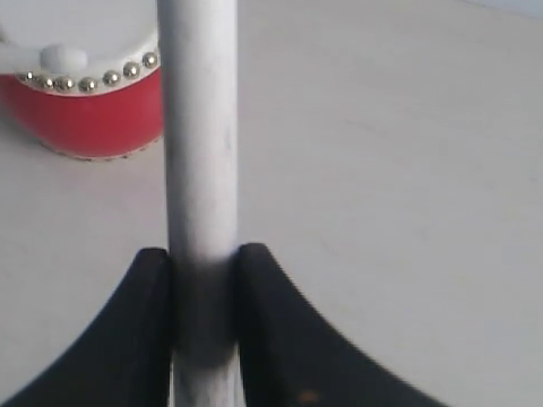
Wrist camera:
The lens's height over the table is 36 centimetres.
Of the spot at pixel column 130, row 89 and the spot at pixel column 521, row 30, the spot at pixel column 521, row 30 is lower.
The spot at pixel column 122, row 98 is 9 centimetres above the table.
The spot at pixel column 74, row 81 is 10 centimetres above the table.
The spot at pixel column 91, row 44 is 11 centimetres above the table.
